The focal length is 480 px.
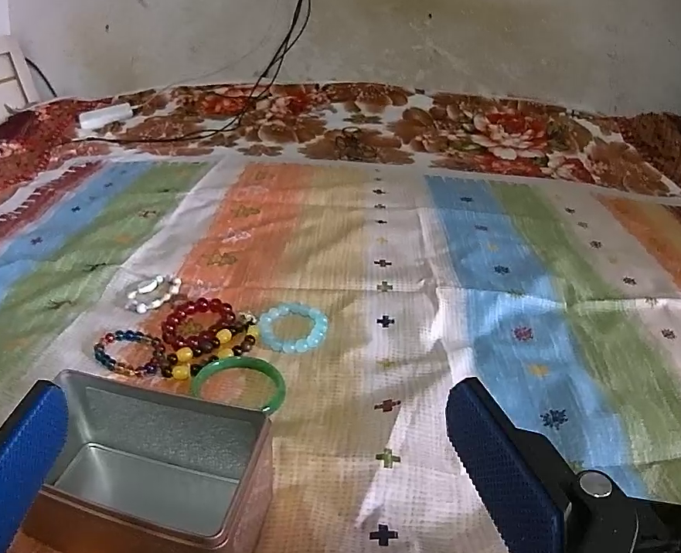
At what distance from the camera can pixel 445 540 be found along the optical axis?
0.802ft

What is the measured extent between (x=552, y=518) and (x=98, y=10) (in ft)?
4.708

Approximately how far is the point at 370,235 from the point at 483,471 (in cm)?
51.3

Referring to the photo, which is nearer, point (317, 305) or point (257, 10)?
point (317, 305)

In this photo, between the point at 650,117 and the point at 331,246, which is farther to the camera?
the point at 650,117

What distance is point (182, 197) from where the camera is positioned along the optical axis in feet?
2.256

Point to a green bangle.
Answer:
[239,377]

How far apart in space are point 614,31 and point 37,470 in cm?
138.8

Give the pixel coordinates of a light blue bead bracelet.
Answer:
[294,327]

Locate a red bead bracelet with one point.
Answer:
(199, 320)

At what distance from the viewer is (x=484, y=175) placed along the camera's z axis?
857 millimetres

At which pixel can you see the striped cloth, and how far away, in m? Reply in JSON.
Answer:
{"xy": [536, 339], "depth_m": 0.434}

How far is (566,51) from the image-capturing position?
1031 mm

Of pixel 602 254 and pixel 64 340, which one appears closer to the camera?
pixel 64 340

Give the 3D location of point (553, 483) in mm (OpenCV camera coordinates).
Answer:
(41, 38, 77)

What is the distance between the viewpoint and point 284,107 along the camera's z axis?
42.65 inches

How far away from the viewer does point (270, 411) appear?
1.122ft

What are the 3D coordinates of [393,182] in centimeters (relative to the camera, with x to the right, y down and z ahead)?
(9.0, -15.6, 78.5)

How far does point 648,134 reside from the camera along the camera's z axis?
0.971m

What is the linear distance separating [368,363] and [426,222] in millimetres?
309

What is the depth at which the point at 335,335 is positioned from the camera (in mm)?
426
